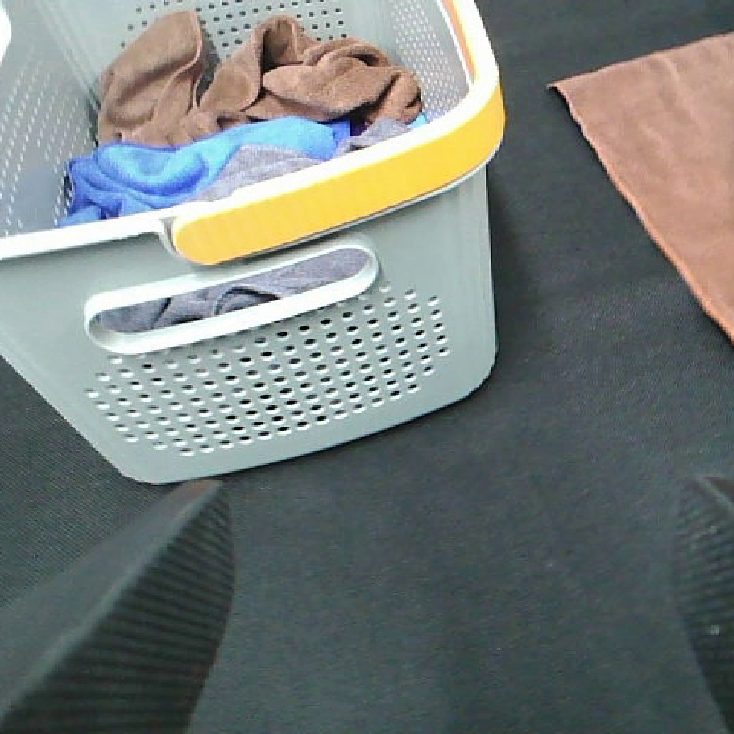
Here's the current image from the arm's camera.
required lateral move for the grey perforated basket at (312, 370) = left
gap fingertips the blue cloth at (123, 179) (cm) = 42.6
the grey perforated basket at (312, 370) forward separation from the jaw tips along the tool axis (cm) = 23.6
